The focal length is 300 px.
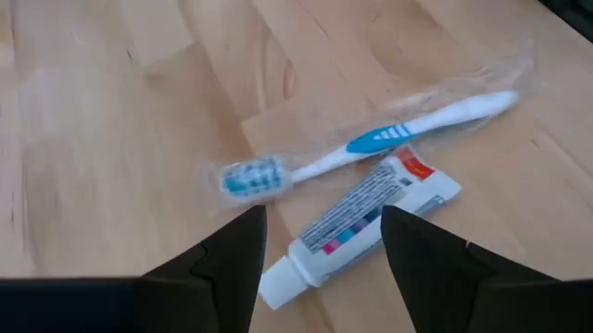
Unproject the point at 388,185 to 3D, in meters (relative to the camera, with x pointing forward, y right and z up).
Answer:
(0.144, 0.043, -0.008)

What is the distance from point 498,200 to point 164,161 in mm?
182

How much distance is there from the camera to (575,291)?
40 millimetres

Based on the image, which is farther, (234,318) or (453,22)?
(453,22)

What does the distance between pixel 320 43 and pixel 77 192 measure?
17.9 centimetres

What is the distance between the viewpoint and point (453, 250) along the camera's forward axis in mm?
70

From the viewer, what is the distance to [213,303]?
0.197ft

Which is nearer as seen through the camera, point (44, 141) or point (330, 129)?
point (330, 129)

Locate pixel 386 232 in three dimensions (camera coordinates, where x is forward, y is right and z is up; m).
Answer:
(0.103, 0.030, -0.022)

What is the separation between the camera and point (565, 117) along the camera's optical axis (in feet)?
0.50

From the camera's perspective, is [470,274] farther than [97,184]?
No

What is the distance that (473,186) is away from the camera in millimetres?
147

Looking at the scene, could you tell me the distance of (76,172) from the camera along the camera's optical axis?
18.8 centimetres

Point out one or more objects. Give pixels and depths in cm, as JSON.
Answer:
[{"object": "white mini toothpaste tube", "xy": [363, 225], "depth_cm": 13.4}, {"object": "blue-white toothbrush", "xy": [371, 143], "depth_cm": 15.4}]

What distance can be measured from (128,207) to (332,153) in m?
0.12

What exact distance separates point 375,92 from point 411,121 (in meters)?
0.03

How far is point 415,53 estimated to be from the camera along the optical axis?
0.18 metres

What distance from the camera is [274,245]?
0.15 metres
